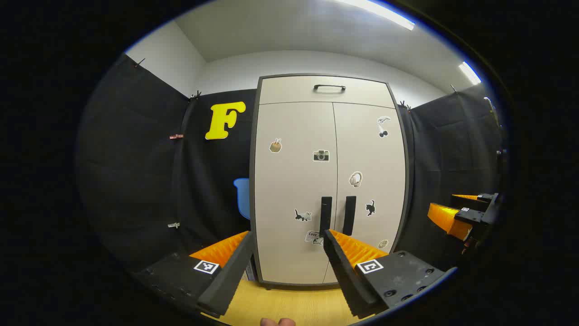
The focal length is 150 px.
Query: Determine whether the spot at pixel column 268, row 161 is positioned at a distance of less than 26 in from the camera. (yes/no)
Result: Yes
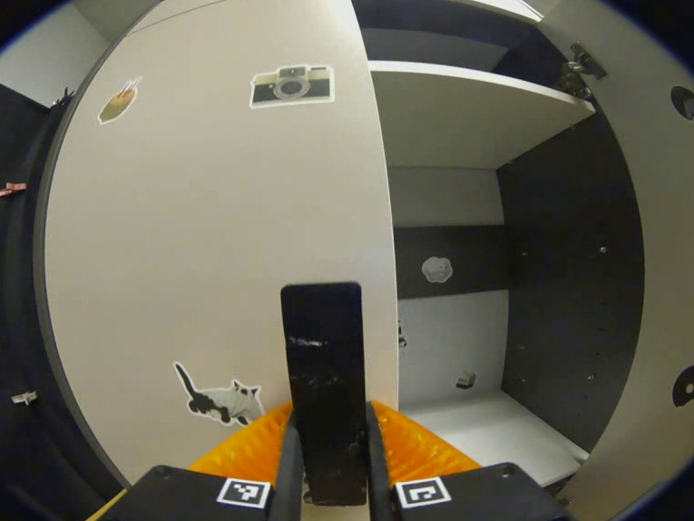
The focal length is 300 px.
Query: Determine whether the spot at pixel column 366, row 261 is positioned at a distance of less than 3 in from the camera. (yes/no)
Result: No
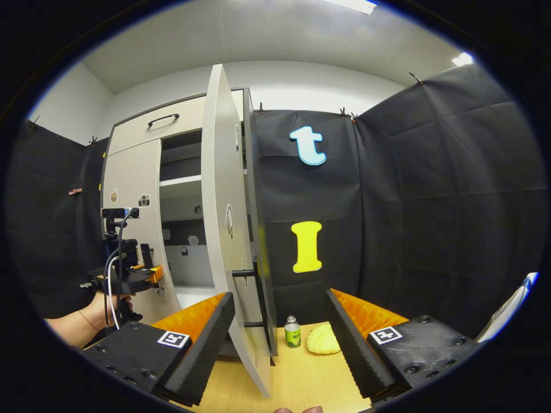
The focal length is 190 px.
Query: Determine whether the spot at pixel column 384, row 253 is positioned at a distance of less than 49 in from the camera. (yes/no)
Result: Yes
